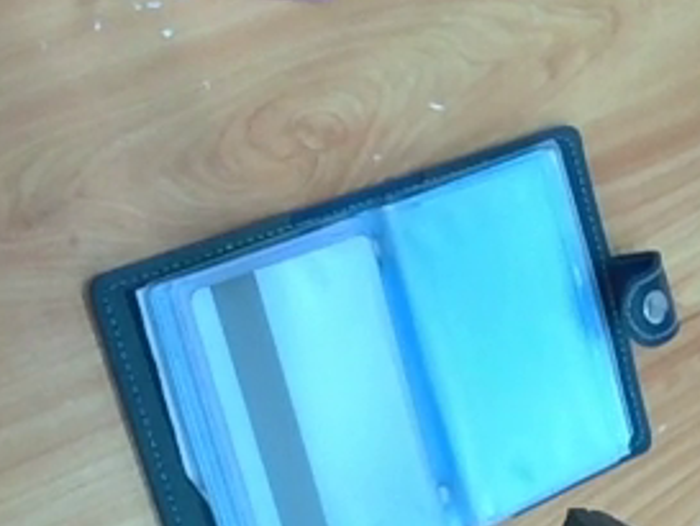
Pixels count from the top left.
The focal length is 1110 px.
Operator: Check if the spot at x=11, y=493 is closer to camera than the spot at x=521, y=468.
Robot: yes
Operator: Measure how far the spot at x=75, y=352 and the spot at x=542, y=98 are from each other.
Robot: about 0.161 meters
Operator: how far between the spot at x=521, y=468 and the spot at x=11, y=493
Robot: about 0.145 meters
